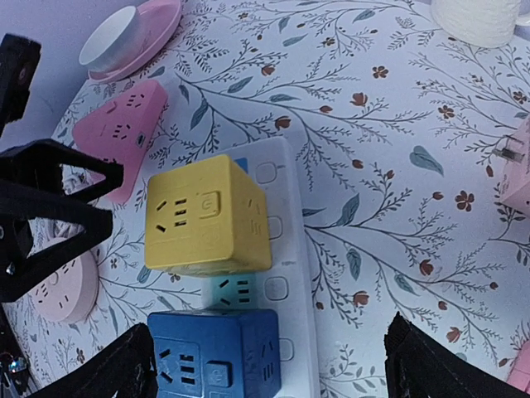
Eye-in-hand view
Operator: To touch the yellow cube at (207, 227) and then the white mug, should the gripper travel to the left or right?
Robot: right
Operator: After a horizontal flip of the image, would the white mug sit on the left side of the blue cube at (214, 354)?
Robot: yes
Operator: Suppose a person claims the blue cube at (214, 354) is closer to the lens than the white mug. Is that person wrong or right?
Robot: right
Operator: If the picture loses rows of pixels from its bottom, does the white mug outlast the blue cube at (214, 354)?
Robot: yes
